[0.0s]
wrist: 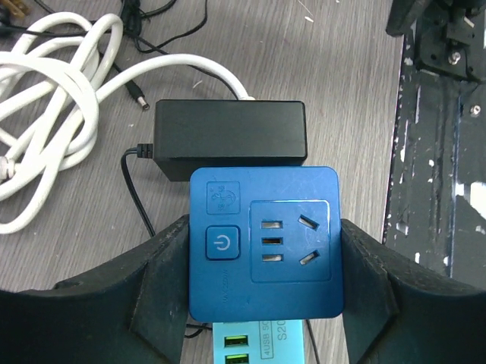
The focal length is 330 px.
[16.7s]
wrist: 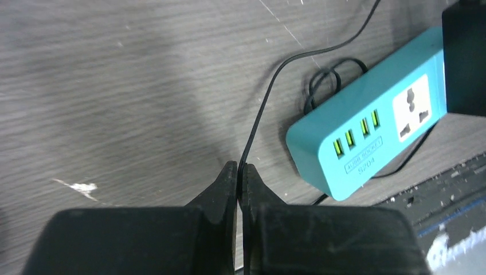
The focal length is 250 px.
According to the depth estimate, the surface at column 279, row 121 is 165 millimeters from the camera.
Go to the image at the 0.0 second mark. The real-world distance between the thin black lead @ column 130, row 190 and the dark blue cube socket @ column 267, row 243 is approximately 151 millimeters.
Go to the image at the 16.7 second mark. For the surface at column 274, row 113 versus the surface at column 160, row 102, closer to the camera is the surface at column 160, row 102.
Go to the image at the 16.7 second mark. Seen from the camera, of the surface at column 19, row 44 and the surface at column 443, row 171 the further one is the surface at column 443, row 171.
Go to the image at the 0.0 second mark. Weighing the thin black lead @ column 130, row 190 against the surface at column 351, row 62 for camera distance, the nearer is the thin black lead @ column 130, row 190.
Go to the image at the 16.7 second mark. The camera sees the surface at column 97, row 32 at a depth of 117 millimeters.
